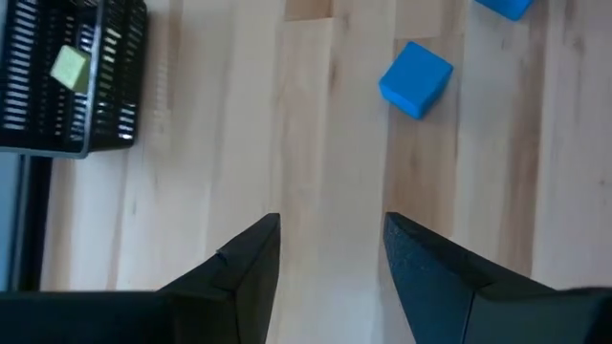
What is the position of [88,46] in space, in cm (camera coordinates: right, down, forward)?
(-20.9, -12.3, 29.2)

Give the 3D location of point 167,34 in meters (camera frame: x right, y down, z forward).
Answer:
(-0.123, -0.123, 0.269)

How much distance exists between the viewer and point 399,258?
92 millimetres

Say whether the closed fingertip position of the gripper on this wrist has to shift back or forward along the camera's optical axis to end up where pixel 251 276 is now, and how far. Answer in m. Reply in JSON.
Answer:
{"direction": "back", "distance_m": 0.040}

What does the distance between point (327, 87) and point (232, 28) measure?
9.7 cm

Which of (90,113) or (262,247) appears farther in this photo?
(90,113)

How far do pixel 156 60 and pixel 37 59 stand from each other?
114 millimetres

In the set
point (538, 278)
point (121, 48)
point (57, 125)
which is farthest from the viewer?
point (57, 125)

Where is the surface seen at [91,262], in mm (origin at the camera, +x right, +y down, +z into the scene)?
(-201, 81, 284)

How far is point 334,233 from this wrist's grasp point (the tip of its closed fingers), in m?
0.109

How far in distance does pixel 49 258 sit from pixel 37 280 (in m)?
0.025

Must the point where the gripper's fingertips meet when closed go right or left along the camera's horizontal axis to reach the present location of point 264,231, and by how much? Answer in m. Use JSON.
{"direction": "left", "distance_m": 0.023}

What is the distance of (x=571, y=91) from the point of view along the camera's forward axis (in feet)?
0.580

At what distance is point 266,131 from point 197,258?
11.7 cm

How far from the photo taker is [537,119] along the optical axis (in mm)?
181

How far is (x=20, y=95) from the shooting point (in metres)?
0.271

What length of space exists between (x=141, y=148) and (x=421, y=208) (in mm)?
237

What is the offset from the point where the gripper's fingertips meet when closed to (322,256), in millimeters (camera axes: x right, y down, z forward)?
(0, 38, 108)

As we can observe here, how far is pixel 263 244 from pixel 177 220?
8.00 inches

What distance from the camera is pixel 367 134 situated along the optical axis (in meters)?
0.212

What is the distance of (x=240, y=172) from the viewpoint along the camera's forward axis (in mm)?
241

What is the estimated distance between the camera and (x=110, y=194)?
28.1cm

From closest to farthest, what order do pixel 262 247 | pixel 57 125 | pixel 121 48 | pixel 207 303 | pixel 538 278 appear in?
pixel 207 303 → pixel 262 247 → pixel 538 278 → pixel 121 48 → pixel 57 125

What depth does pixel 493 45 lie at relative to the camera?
0.624 feet

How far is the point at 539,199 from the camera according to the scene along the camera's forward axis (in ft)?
0.588

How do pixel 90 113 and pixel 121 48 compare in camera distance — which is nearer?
pixel 90 113
